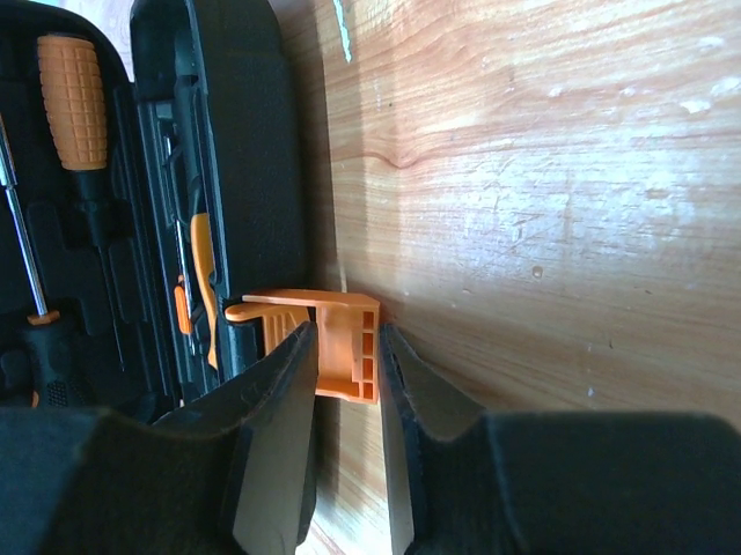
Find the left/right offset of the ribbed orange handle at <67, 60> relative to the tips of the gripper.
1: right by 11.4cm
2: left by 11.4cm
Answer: 2
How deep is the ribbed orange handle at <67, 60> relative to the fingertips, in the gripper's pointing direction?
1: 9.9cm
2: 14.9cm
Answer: 1
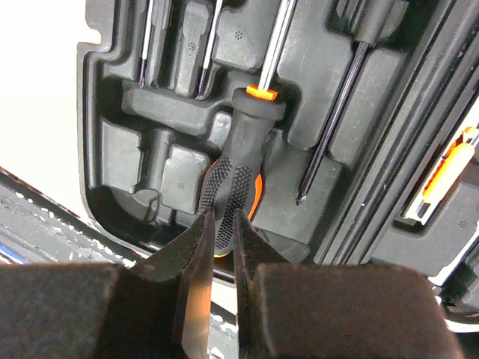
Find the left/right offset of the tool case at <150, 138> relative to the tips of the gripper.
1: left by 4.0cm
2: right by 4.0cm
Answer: 1
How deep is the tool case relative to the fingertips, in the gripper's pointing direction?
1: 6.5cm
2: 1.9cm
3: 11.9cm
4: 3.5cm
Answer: 4
